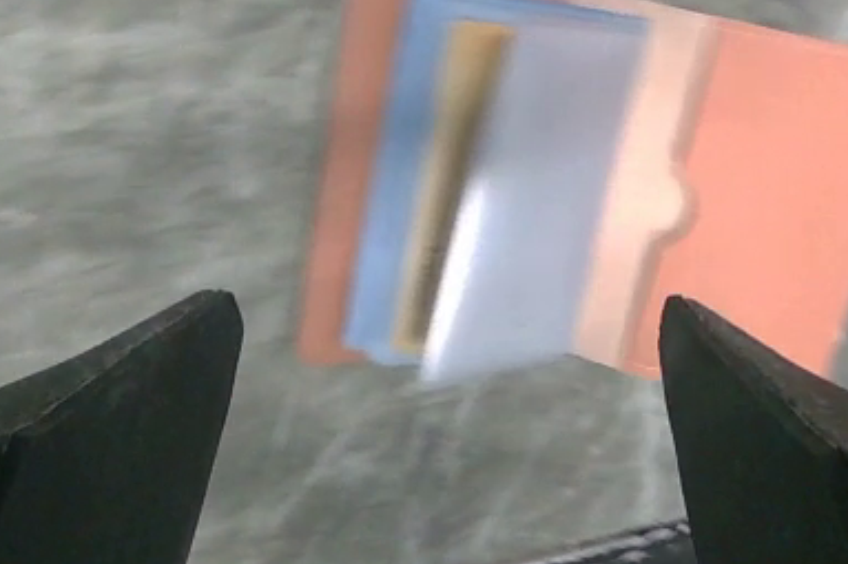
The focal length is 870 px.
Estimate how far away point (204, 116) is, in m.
0.194
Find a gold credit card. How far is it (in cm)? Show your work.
Pixel: (474, 58)
Endpoints: (394, 334), (485, 22)
Size in the image = √((485 − 394)² + (334 − 22)²) = 325 px
Physical size ≈ 8.7 cm
Depth = focal length × physical size / size in the image = 870 × 8.7 / 325 = 23.3 cm
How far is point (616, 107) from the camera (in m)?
0.229
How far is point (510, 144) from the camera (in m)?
0.218
